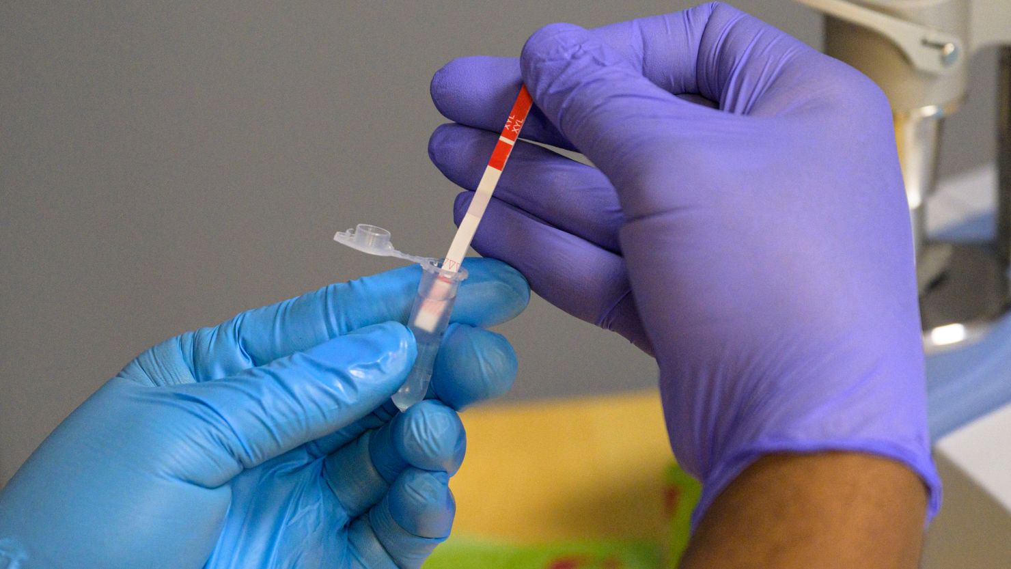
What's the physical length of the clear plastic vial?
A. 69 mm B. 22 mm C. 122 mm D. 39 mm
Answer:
D. 39 mm
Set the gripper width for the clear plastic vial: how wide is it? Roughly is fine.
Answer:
10 mm.
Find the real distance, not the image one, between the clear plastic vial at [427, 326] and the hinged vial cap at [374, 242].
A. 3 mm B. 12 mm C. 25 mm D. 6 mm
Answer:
C. 25 mm
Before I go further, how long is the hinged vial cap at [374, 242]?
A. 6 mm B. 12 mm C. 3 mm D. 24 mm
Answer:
D. 24 mm
